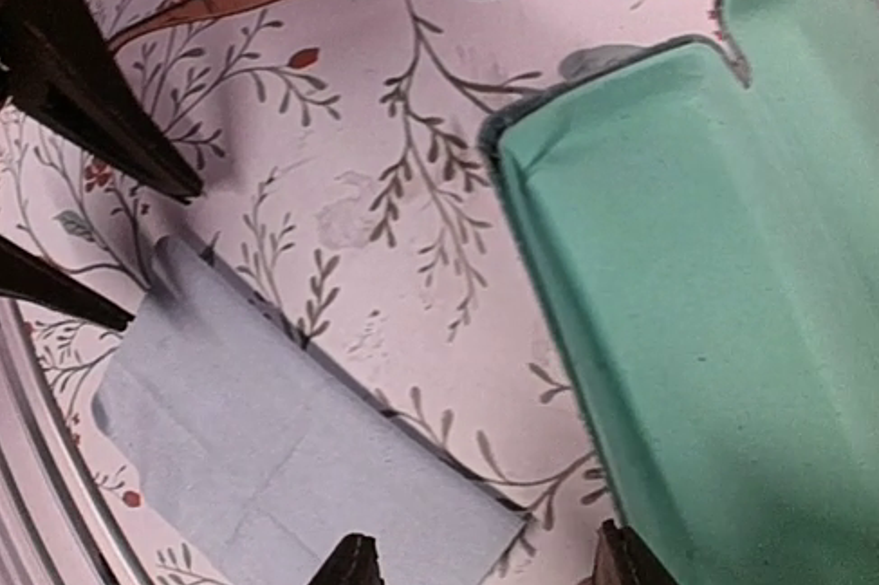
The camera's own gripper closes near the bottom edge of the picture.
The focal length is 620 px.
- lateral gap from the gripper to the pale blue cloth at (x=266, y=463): left 0.059 m
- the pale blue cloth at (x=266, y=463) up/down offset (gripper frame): down 0.033 m
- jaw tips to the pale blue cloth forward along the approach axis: 0.053 m
